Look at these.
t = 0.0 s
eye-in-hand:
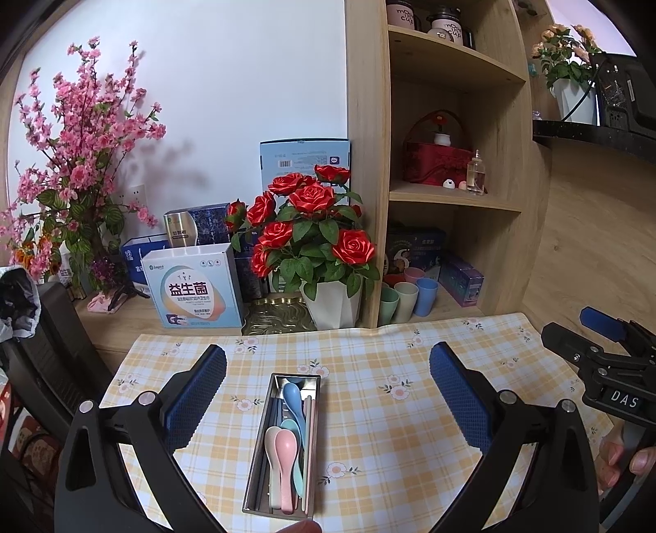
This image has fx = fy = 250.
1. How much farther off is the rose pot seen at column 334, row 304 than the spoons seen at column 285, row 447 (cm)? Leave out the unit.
26.1
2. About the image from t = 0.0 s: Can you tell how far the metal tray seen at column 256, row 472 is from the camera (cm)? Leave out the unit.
28.0
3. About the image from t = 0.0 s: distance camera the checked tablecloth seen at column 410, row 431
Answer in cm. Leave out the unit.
37.1
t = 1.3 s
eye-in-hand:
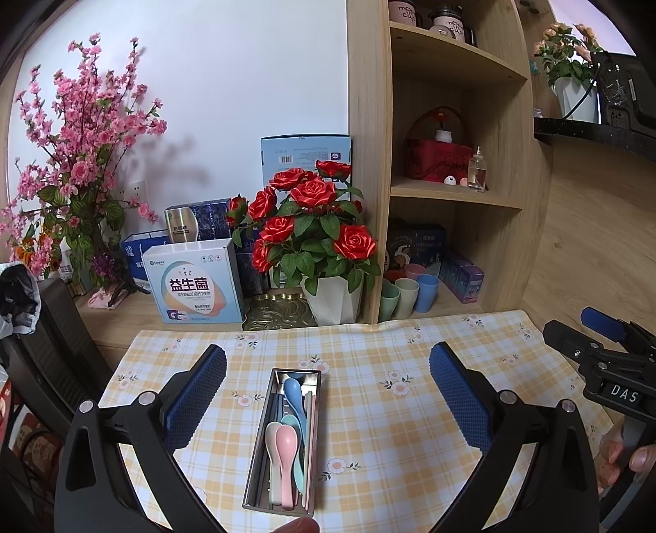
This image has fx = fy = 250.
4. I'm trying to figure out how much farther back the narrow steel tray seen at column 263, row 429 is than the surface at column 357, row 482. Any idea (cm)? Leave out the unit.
5.5
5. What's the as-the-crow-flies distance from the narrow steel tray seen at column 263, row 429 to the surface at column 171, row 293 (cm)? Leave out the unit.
48.2
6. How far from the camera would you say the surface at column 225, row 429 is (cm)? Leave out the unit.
36.5
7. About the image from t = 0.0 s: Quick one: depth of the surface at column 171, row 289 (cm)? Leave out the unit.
61.0
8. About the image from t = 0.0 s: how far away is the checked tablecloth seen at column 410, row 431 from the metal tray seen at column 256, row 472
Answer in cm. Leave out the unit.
27.1
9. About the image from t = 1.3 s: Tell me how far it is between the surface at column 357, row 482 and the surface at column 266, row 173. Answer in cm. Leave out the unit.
78.8
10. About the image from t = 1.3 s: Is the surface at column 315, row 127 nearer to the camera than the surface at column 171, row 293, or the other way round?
surface at column 171, row 293
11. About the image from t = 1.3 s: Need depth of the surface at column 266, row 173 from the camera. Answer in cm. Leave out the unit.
71.1
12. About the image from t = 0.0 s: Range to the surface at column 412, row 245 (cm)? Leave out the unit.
75.9
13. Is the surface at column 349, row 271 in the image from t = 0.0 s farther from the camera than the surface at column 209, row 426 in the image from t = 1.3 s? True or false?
True
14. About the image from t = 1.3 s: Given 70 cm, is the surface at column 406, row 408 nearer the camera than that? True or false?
True
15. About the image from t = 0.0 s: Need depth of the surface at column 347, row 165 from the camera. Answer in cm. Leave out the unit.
71.4
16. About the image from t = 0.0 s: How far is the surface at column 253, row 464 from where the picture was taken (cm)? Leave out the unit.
28.4
